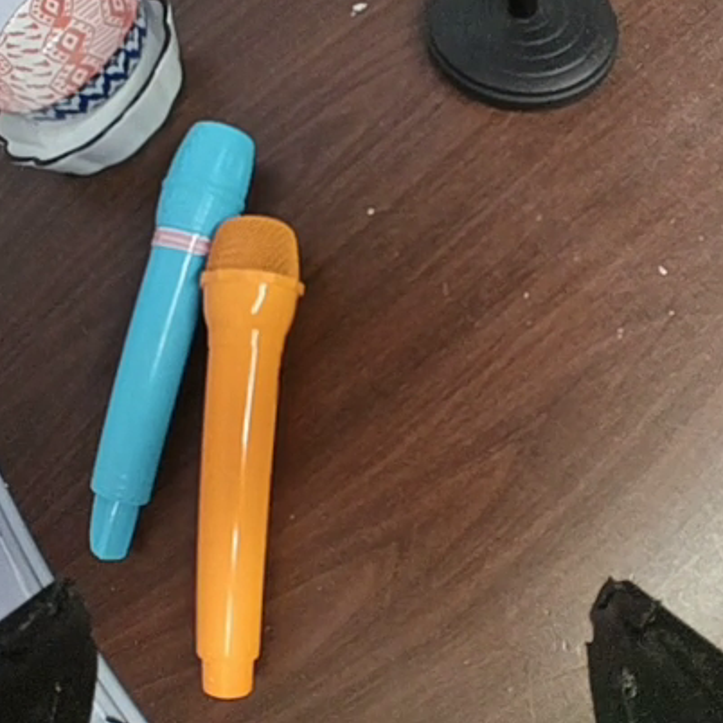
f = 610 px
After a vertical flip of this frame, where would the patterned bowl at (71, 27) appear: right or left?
left

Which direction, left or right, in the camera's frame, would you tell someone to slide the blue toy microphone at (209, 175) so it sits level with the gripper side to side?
right

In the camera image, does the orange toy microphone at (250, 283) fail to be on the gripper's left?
no

